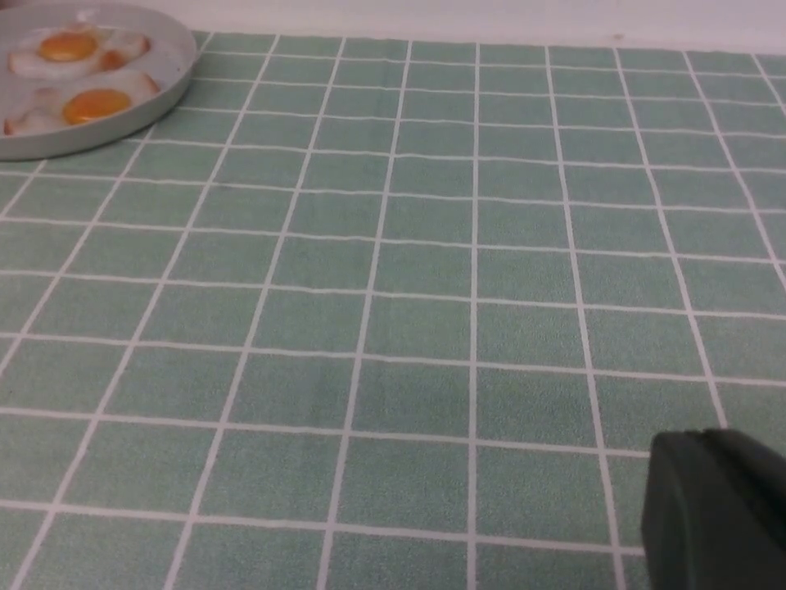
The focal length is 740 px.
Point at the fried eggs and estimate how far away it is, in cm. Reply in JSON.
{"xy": [95, 105], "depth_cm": 44.7}
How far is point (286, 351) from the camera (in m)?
0.319
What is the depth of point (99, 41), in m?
0.511
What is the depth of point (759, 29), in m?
0.537
